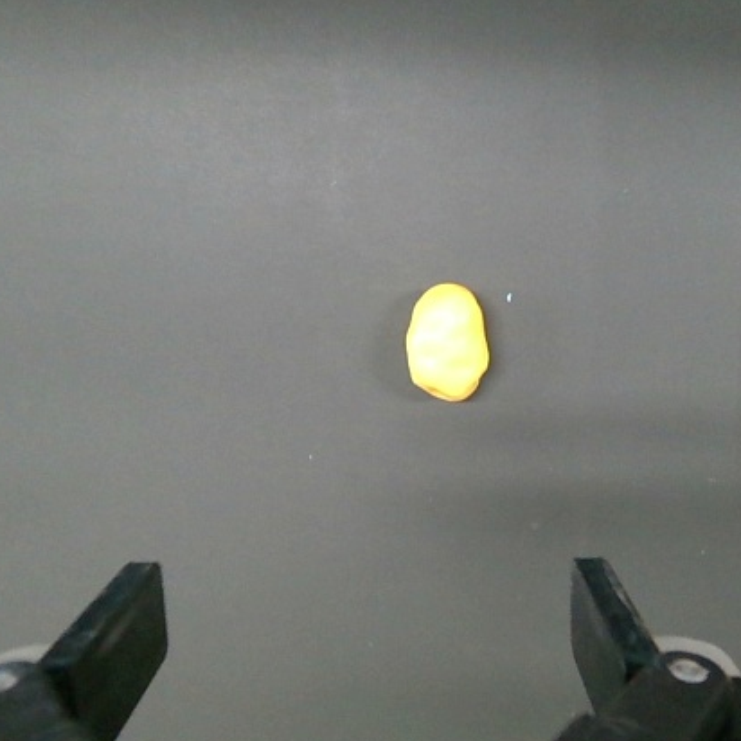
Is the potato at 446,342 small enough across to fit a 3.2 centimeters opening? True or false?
false
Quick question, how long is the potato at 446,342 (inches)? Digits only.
3.7
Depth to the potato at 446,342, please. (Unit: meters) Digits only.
0.536
